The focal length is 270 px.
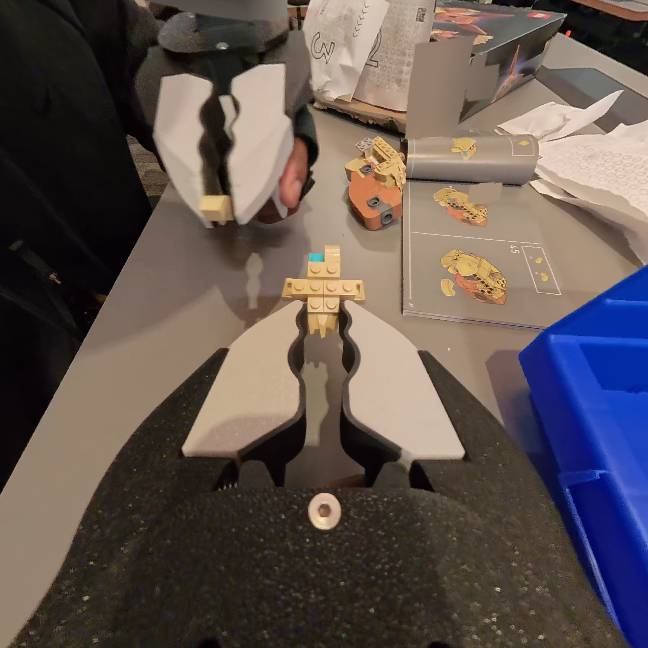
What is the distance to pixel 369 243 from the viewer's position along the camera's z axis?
254mm

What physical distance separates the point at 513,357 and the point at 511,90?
0.507m

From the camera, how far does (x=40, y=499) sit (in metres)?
0.145

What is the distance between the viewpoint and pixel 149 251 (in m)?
0.252

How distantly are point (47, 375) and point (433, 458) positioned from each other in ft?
0.886

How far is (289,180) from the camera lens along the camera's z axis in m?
0.146

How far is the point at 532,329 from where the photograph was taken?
0.199 m

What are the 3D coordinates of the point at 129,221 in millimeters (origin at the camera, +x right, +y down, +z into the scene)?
(-195, -102, 272)

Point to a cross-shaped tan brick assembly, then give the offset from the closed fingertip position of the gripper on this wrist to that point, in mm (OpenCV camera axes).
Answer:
(324, 286), offset (1, -9, -9)

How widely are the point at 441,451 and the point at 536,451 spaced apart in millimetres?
137

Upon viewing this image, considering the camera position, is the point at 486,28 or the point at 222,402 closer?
the point at 222,402

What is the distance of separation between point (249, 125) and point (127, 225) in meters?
0.216

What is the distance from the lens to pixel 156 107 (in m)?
0.134

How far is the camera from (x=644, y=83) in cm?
46.0

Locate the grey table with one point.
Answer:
[158,315]

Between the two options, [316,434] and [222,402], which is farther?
[316,434]

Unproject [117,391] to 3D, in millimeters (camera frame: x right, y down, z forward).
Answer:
(-135, 44, 178)

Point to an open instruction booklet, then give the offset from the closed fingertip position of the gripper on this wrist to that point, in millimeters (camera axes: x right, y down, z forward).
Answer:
[473,259], offset (130, -46, 92)

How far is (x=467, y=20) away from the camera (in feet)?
1.350

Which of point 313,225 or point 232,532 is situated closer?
point 232,532
